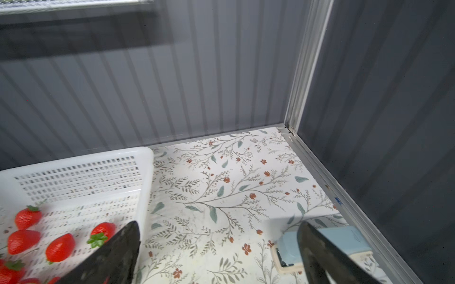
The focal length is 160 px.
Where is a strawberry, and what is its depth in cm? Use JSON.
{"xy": [59, 250], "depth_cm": 29.0}
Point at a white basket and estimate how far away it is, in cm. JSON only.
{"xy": [93, 188], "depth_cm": 36.5}
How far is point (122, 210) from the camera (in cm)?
36.0
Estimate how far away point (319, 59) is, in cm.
43.4
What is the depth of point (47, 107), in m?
0.422
